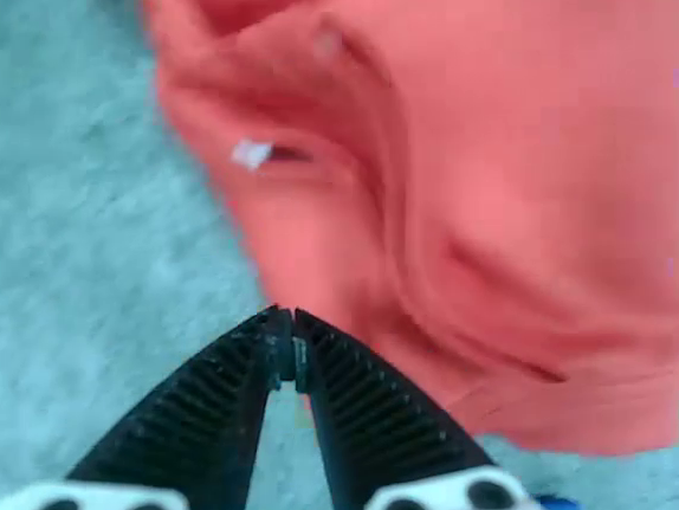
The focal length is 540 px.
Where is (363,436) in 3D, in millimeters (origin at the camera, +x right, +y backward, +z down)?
(4, -93, 31)

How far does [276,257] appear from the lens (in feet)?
0.54

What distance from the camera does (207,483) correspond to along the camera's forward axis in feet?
0.27

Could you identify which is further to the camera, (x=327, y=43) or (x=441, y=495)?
(x=327, y=43)

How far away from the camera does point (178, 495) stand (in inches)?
2.95

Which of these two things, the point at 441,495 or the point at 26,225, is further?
the point at 26,225

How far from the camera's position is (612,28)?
0.15 meters

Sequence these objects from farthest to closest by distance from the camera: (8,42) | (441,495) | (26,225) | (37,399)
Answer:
(37,399), (26,225), (8,42), (441,495)

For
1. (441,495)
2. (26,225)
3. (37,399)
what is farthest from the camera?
(37,399)

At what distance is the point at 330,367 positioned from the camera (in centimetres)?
11.2

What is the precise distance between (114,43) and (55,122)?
2.8 cm

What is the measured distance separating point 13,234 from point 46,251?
0.01 metres

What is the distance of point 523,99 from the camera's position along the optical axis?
14.8 centimetres

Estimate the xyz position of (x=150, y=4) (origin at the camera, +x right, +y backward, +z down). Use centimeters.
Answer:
(-4.8, -13.6, -6.4)

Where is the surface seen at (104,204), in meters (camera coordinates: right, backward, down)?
(-0.070, -0.159, -0.015)

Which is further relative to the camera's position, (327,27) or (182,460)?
(327,27)

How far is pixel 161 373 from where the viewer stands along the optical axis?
0.18m

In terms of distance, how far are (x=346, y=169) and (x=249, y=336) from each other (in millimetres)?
61

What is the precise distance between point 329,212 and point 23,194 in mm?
90

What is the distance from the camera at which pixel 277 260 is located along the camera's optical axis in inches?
6.44

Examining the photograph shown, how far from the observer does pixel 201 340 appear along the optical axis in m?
0.18

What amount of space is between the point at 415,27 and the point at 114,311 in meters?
0.13

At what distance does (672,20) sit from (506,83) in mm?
47
